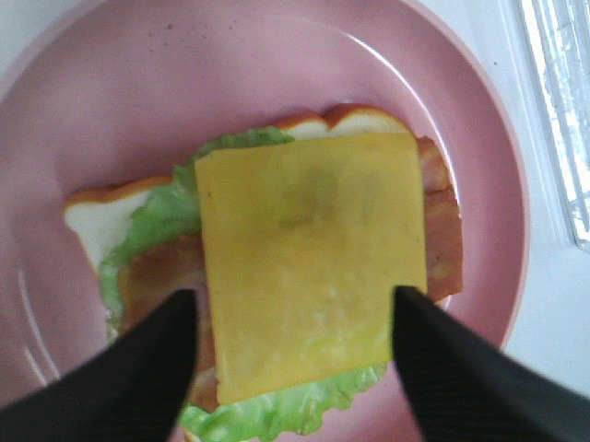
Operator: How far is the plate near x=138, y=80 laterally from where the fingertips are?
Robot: I'd say 2.0 inches left.
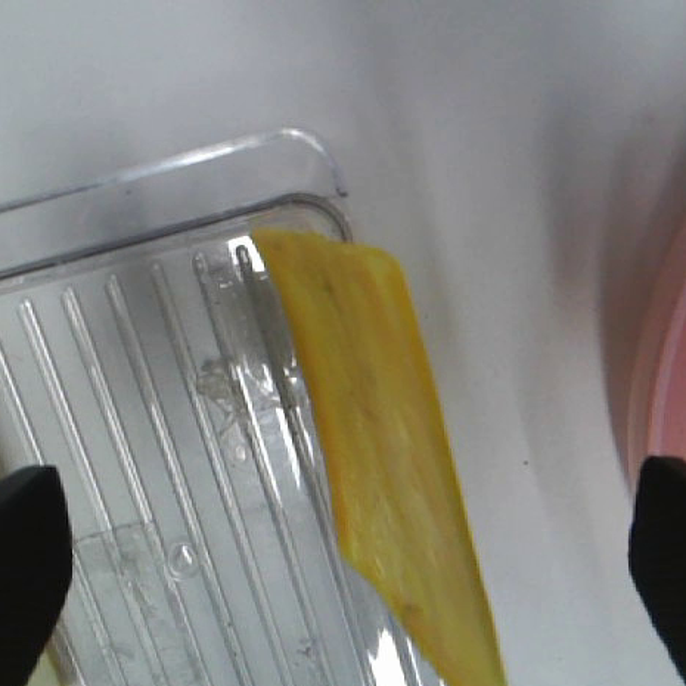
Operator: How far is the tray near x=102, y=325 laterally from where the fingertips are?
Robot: I'd say 2.4 inches left.
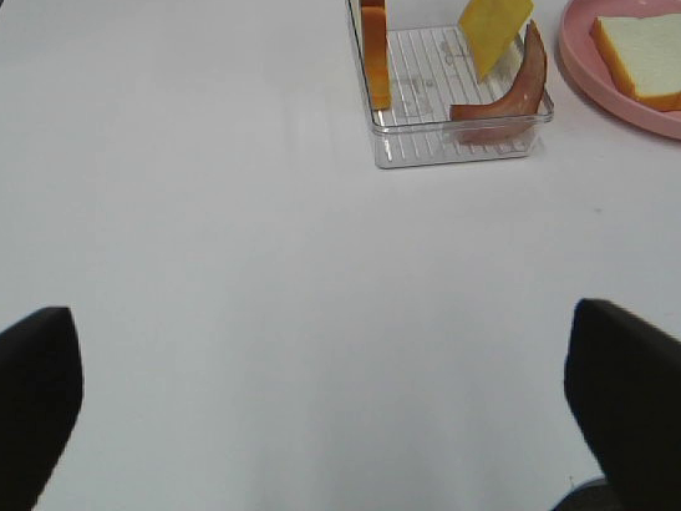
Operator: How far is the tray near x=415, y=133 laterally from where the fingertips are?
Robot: I'd say 2.8 inches right.
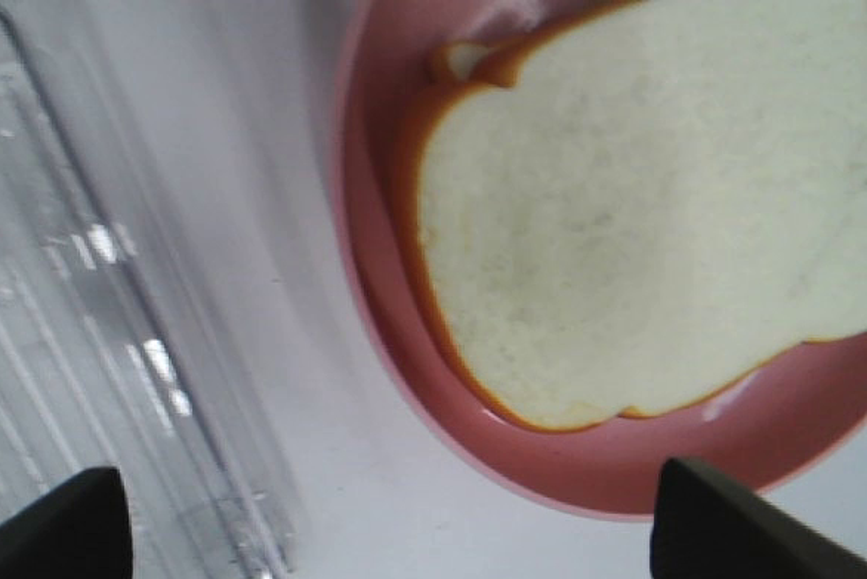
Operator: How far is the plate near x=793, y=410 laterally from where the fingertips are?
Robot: I'd say 5.5 inches right.
